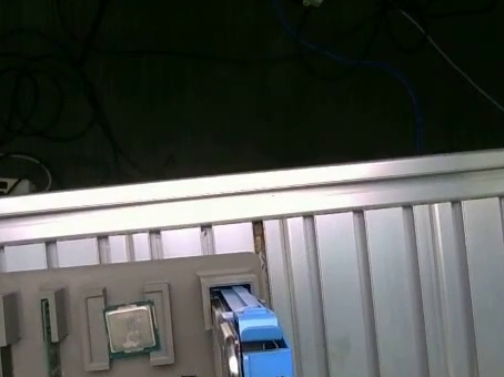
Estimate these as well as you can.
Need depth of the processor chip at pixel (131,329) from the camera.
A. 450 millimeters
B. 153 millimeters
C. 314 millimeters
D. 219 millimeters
C
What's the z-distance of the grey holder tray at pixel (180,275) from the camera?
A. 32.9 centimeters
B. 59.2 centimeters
A
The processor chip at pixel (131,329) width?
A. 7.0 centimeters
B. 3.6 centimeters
B
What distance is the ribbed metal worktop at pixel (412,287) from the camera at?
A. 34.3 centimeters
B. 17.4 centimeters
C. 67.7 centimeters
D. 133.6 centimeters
A
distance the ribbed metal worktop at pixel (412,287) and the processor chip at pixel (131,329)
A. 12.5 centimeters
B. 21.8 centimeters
B
